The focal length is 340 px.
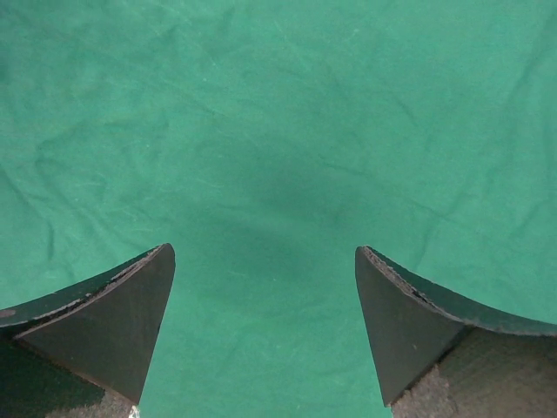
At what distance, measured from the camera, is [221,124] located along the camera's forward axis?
0.28 m

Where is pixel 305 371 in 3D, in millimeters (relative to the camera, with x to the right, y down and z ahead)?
(27, 148, 319)

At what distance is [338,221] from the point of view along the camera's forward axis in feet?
0.96

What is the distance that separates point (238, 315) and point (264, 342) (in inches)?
1.40

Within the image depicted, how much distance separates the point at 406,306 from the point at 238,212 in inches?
8.30

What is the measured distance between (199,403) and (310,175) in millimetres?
237

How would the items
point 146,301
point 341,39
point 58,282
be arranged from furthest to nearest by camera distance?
point 58,282 → point 341,39 → point 146,301

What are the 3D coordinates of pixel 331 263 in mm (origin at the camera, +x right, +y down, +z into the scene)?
(48, 44, 300)

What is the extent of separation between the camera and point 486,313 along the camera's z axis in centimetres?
7.7

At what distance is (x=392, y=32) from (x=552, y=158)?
175 millimetres

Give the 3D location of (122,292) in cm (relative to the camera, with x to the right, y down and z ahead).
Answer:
(-4.5, 2.3, 10.0)

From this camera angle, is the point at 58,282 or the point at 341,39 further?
the point at 58,282

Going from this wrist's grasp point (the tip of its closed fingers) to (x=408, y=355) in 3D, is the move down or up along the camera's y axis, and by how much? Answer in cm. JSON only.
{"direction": "down", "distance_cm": 2.1}

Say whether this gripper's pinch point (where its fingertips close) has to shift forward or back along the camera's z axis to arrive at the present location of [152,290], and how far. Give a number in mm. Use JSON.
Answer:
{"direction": "back", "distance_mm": 25}

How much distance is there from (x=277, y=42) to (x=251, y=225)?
14.8cm

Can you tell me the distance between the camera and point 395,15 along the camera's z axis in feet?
0.88

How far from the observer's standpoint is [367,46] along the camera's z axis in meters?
0.27

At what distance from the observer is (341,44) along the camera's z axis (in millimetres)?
269

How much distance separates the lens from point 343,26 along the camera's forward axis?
0.27 m

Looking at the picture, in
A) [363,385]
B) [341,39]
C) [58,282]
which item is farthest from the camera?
[363,385]

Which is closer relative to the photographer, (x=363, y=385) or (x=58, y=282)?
(x=58, y=282)

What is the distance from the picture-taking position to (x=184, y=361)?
0.31m

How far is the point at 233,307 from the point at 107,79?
216 mm

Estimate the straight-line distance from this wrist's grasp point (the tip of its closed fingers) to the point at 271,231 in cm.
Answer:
14.4

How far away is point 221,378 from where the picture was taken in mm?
317

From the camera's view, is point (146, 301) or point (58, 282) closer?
point (146, 301)

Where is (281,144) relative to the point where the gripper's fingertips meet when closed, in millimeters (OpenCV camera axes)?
(9, -73, 132)
